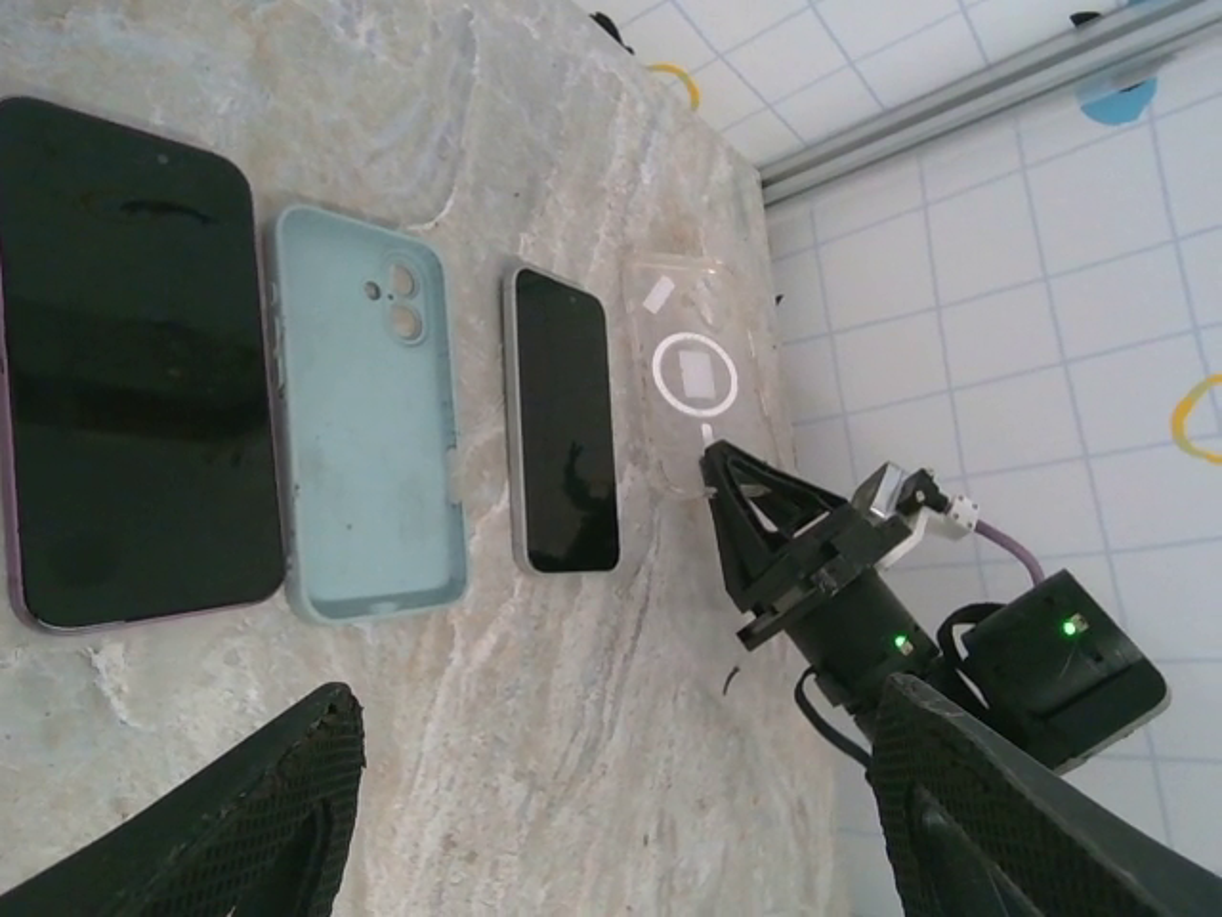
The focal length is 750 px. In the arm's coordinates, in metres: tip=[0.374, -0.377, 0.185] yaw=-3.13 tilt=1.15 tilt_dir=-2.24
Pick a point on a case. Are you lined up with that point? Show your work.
Case: pixel (375, 514)
Where the gripper would land if it went straight down: (75, 712)
Offset right in the image: about 0.085 m
Offset up in the image: about 0.070 m
Image right, in the arm's axes = (cos(yaw), sin(yaw)) = (cos(-3.13), sin(-3.13)) = (-1.000, -0.012)
Image up, in the arm's axes = (-sin(yaw), cos(yaw)) = (0.012, -1.000)
Move = offset right * image right + offset up * image up = 0.085 * (-1.000, -0.012) + 0.070 * (0.012, -1.000) = (-0.084, -0.071) m
New position = tip + move = (0.374, -0.377) + (-0.084, -0.071) = (0.290, -0.448) m
Length of the move = sqrt((-0.084)^2 + (-0.071)^2) = 0.110 m
Lined up (within 0.02 m)? 0.110 >= 0.02, so no
